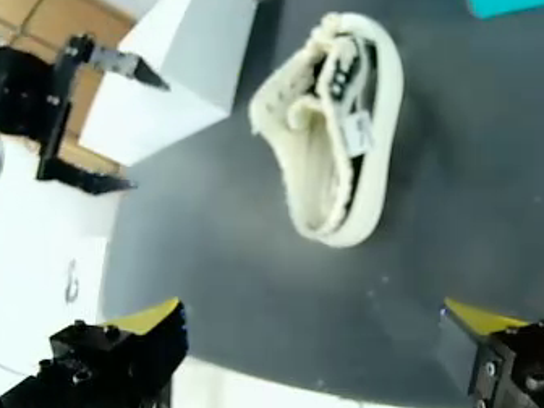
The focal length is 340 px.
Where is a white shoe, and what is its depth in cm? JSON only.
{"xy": [326, 110], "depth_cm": 27.0}
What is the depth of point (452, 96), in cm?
30.4
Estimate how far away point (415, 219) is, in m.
0.290
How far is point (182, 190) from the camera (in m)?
0.539
